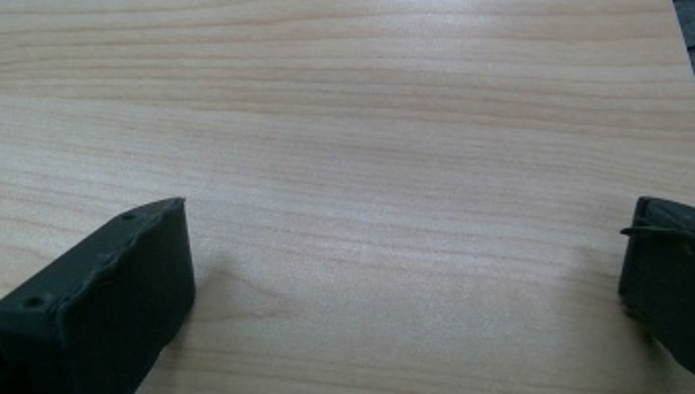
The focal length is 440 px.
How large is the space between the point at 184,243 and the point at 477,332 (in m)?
0.061

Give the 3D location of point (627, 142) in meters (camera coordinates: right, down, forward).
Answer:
(0.072, -0.014, 0.109)

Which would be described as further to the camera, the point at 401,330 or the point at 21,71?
the point at 21,71

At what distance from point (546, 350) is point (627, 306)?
0.79 inches

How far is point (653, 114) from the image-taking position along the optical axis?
0.112 metres

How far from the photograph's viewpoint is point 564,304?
3.65 inches

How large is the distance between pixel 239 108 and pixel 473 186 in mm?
65

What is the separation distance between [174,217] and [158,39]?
0.258 feet

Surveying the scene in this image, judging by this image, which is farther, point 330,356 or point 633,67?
point 633,67

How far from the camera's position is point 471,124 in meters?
0.113

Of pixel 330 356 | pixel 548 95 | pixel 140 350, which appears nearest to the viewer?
pixel 140 350

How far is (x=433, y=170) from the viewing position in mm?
108

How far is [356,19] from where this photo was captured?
0.132 m

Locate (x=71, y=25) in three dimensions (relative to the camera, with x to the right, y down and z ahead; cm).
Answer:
(-8.5, -5.3, 13.7)

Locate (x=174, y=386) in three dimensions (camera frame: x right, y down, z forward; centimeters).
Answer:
(-3.5, 3.8, 9.0)

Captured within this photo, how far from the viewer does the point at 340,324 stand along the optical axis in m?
0.094

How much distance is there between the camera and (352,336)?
0.304ft

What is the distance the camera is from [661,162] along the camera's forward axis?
0.106 meters

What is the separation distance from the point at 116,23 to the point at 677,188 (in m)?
0.163

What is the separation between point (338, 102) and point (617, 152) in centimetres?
7.3

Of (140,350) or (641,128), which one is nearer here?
(140,350)

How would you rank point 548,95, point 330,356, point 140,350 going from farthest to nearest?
point 548,95, point 330,356, point 140,350

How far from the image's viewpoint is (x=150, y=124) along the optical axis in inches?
4.68
